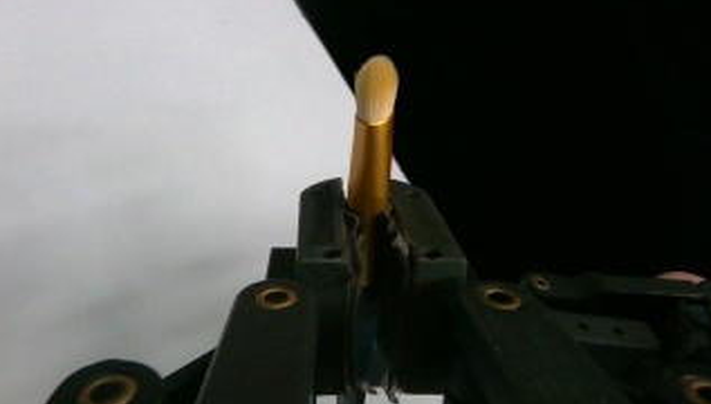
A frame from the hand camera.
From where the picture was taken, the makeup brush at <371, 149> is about 9.5 cm away.
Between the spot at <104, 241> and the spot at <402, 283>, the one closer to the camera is the spot at <402, 283>.
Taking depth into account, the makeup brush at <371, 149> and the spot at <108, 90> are 22.5 cm apart.
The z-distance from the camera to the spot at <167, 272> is 24.0 cm.
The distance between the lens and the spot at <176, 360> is 22.4 cm.
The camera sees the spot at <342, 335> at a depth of 8.4 cm.
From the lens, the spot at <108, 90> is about 26.2 cm away.
